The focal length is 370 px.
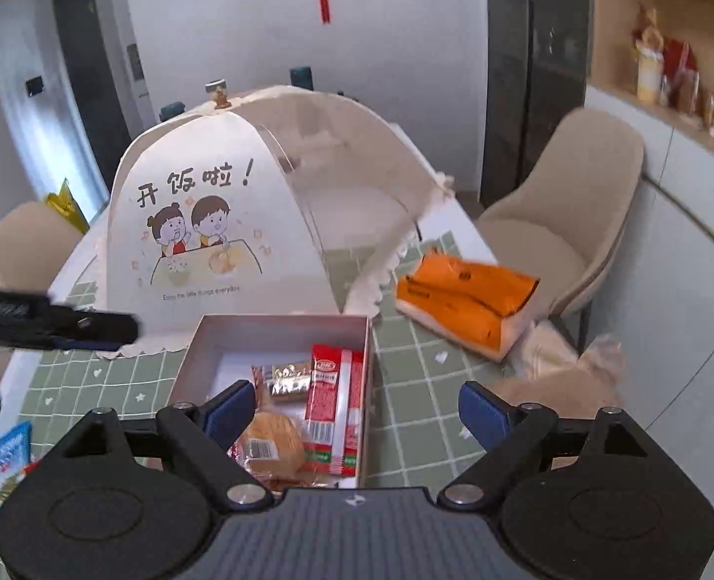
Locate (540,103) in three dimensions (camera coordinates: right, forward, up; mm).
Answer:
(802, 1328, 822)

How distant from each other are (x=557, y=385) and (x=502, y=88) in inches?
72.24

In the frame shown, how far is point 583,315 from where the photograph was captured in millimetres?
1207

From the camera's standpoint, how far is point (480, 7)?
145.6 centimetres

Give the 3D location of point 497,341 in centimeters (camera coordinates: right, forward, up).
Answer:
(15.2, 37.6, -5.5)

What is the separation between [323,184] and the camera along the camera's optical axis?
0.531 metres

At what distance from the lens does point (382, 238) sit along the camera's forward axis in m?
0.587

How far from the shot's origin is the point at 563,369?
28.4cm

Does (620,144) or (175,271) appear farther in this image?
(620,144)

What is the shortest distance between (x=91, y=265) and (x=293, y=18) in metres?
1.534

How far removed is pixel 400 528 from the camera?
4.9 centimetres

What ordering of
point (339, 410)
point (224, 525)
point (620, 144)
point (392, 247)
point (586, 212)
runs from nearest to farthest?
point (224, 525), point (339, 410), point (392, 247), point (620, 144), point (586, 212)

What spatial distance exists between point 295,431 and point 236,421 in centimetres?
23.0

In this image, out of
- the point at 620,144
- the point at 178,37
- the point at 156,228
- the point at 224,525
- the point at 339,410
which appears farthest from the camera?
the point at 178,37

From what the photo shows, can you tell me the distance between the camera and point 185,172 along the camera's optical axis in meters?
0.448

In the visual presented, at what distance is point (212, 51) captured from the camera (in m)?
1.491

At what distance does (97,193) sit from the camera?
2687 millimetres

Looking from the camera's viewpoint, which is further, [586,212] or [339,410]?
[586,212]

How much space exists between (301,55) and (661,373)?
2.044 m

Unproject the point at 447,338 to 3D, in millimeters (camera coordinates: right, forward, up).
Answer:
(111, 442, -59)

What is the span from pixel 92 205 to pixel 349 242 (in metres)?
3.184

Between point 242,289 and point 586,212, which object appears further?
point 586,212

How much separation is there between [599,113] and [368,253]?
3.199 ft
